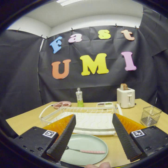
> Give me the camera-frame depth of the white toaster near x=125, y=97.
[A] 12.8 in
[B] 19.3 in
[B] 19.3 in
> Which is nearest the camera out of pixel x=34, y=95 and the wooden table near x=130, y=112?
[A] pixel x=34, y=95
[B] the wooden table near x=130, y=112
[B] the wooden table near x=130, y=112
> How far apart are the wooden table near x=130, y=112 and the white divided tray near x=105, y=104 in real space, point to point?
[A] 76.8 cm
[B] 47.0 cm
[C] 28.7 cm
[C] 28.7 cm
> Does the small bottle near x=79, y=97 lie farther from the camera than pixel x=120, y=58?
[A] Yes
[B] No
[B] No
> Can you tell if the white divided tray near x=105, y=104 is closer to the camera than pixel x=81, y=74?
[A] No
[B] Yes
[B] Yes
